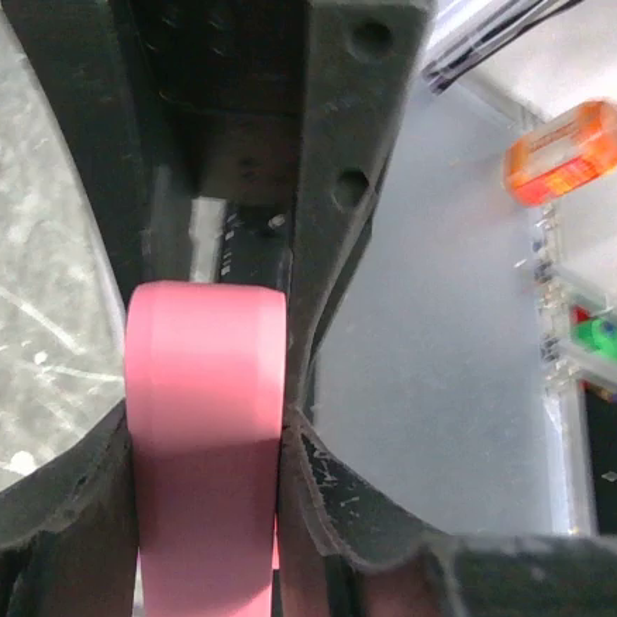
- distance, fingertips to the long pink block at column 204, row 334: 4.0 cm
